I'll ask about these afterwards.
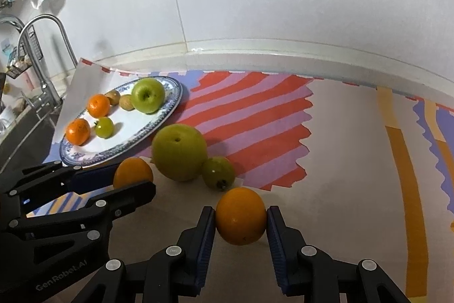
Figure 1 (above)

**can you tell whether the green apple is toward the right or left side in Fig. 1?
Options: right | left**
left

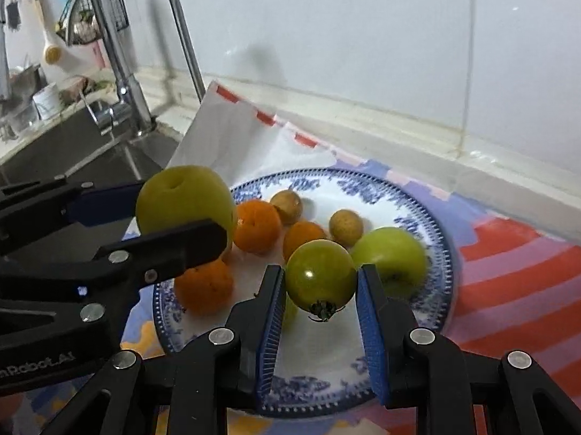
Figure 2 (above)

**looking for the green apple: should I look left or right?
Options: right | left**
right

